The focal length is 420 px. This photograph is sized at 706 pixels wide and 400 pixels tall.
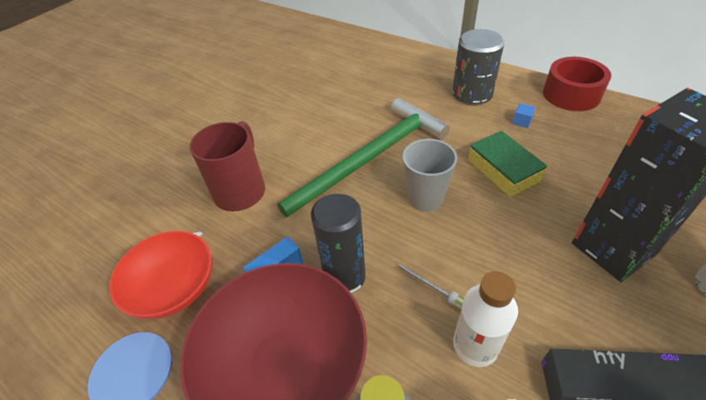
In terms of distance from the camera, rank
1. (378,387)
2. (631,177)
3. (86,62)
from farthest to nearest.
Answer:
(86,62)
(631,177)
(378,387)

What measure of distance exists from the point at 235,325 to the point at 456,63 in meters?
0.553

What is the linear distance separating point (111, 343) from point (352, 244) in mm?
315

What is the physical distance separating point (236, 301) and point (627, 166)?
1.466 feet

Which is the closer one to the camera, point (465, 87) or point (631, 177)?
point (631, 177)

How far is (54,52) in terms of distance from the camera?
99.3cm

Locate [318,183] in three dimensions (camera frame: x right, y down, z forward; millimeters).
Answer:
(-51, -24, 621)

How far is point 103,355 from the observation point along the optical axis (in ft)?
1.596

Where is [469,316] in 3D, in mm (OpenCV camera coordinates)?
(110, 110, 400)

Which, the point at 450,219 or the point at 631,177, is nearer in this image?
the point at 631,177

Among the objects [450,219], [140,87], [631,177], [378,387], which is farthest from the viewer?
[140,87]

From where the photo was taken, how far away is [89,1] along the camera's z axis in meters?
1.184

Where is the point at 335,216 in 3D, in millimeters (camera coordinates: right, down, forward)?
(-18, 17, 435)

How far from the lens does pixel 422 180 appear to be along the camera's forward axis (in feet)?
1.794

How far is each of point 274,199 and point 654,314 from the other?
506 millimetres

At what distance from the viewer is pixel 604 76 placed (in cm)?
71.5

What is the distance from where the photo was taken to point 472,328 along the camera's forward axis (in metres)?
0.405

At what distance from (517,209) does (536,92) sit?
0.297 metres

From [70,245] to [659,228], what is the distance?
74.0 centimetres

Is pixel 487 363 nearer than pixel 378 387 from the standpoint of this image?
No

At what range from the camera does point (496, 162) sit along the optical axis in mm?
616

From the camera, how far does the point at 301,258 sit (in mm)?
547

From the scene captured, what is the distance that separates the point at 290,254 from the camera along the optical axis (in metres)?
0.525
